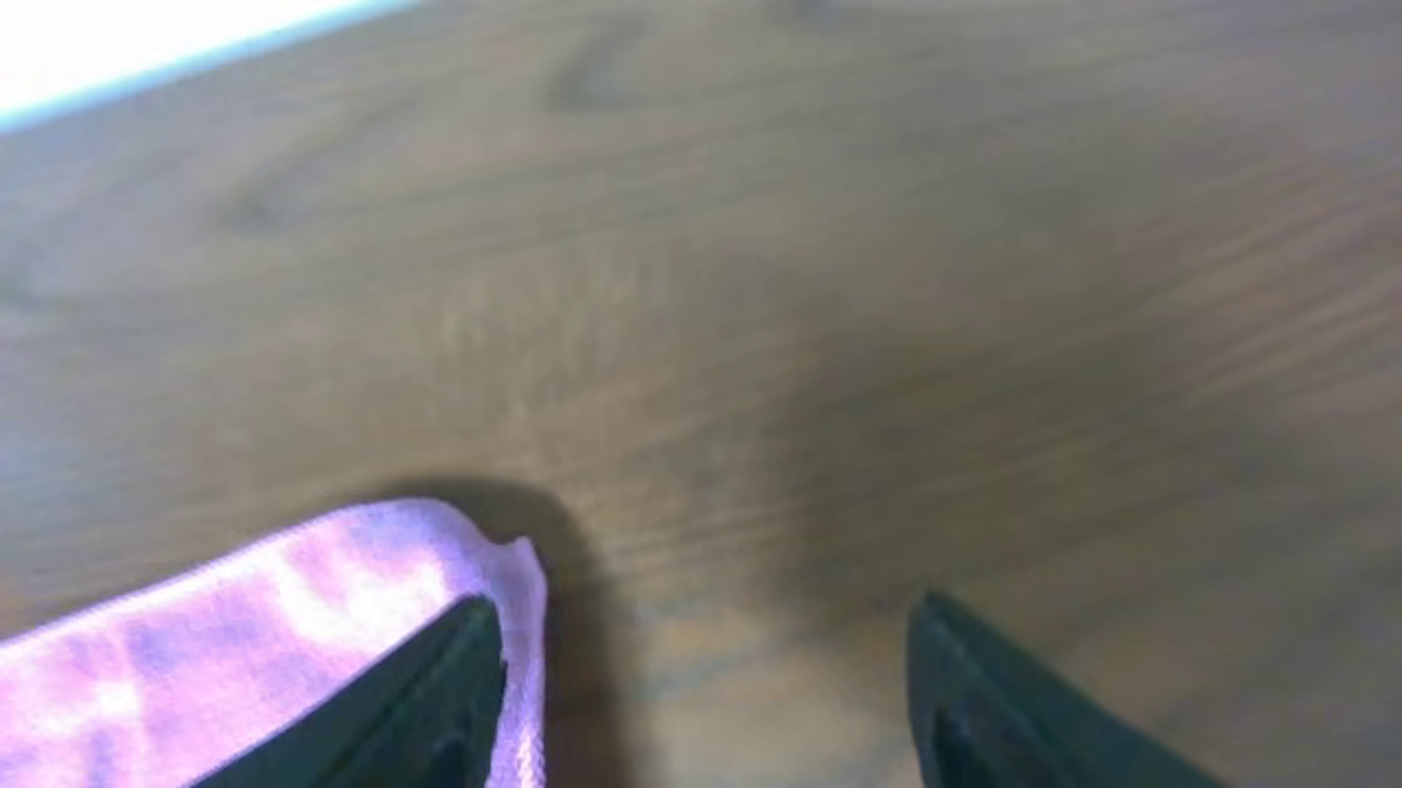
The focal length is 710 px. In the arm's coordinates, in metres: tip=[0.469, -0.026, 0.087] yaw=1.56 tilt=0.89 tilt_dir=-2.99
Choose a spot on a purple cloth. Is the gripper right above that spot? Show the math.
Purple cloth: at (167, 677)
Where the gripper would land: (771, 687)
Gap right in the image ≈ -0.181 m
Gap up in the image ≈ 0.003 m
Image right, in the arm's axes = (cos(yaw), sin(yaw)) = (cos(1.56), sin(1.56)) = (0.011, 1.000)
Image up, in the arm's axes = (-sin(yaw), cos(yaw)) = (-1.000, 0.011)
Move = gap right × image right + gap up × image up = -0.181 × (0.011, 1.000) + 0.003 × (-1.000, 0.011) = (-0.005, -0.181) m
Target = tip + move = (0.469, -0.026) + (-0.005, -0.181) = (0.464, -0.207) m
Distance to move = √((-0.005)² + (-0.181)²) = 0.181 m
Lined up (within 0.02 m)? 0.181 ≥ 0.02, so no
